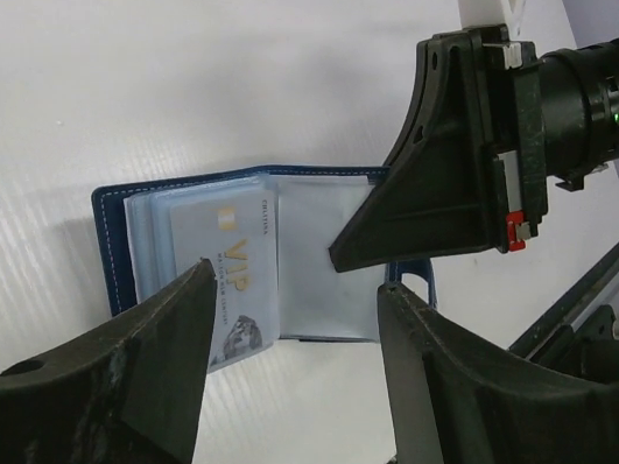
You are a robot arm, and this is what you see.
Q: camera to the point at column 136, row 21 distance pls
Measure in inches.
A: 9.9 inches
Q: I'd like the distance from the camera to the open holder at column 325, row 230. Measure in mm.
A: 237 millimetres
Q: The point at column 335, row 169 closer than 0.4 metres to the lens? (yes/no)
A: Yes
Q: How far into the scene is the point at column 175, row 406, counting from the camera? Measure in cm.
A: 10.6 centimetres
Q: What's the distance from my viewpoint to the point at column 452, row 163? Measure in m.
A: 0.213 metres
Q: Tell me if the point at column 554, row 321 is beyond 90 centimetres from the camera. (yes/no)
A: No
